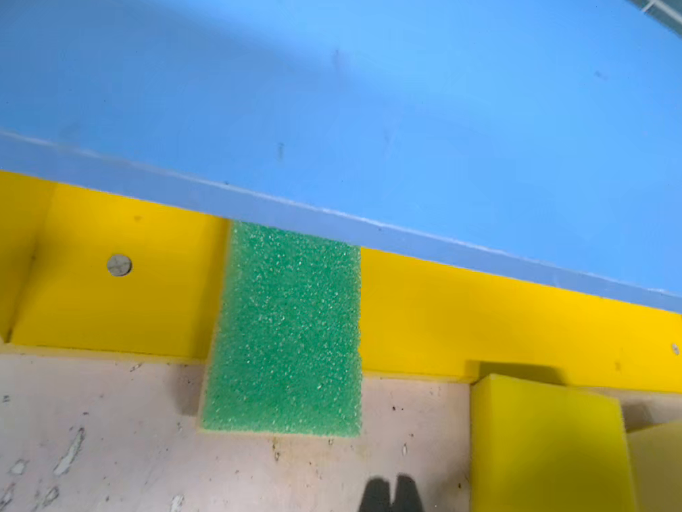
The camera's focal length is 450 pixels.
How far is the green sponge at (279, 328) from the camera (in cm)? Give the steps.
True size: about 6.7 cm
Opposite edges: (216, 325), (359, 332)
Size in the image = sqrt((359 - 216)^2 + (332 - 325)^2) = 143 px
Distance from the camera = focal length * true size / size in the image = 450 * 6.7 / 143 = 21.1 cm
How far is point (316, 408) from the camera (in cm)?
19.9
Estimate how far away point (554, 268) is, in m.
0.144
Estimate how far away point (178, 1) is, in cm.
11.3
